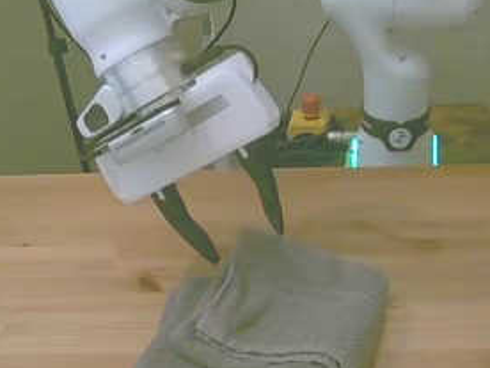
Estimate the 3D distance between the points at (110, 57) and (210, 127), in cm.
11.2
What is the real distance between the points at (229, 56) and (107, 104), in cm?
12.9
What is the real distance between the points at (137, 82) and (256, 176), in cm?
14.5
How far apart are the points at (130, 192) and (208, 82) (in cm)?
15.4
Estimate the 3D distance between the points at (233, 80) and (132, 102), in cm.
9.9
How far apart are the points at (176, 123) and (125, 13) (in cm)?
11.3
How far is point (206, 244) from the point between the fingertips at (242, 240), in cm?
4.1
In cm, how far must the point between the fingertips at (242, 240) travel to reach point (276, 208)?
5.3
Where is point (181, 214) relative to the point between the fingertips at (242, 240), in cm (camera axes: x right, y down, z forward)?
-6.3, -2.8, -0.6
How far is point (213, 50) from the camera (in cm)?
66.7
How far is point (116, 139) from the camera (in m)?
0.712
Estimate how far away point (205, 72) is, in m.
0.679
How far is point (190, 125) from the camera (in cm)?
68.9
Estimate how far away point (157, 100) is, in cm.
67.7
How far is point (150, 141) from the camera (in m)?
0.711
